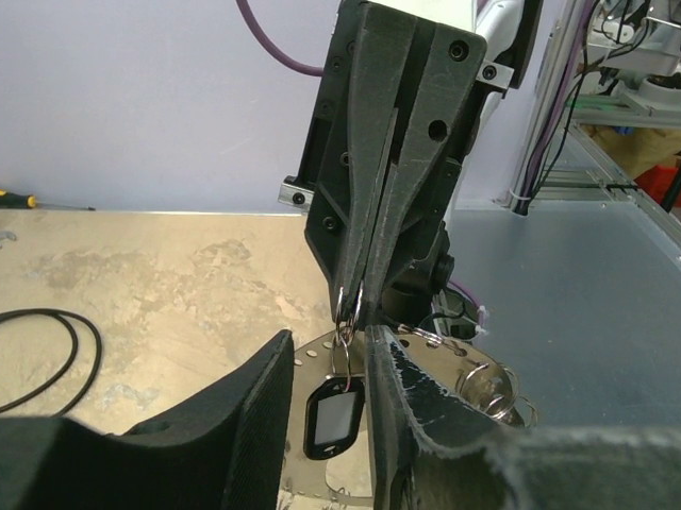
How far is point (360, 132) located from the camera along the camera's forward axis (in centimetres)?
16.7

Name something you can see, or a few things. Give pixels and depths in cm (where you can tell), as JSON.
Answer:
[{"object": "dark-tagged key", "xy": [334, 414], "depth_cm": 15.1}, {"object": "small wire split ring", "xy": [352, 305]}]

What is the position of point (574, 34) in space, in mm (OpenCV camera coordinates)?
(329, -310, 626)

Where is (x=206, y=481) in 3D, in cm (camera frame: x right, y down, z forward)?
(-1.6, 2.7, 5.4)

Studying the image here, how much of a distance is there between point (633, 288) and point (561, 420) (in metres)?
0.298

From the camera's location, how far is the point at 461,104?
0.568 ft

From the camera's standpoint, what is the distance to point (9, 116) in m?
0.706

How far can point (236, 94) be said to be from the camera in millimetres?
695

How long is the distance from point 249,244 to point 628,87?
3.805 feet

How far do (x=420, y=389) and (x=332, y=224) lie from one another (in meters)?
0.116

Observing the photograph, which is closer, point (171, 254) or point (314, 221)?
point (314, 221)

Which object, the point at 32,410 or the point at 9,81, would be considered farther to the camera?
the point at 9,81

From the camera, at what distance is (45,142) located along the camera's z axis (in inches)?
28.85

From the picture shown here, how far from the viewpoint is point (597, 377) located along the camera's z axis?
52.4cm

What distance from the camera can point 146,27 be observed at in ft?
2.080

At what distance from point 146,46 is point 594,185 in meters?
0.846

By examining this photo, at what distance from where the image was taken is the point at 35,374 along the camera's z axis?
1.644ft

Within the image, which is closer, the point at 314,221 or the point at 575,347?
the point at 314,221
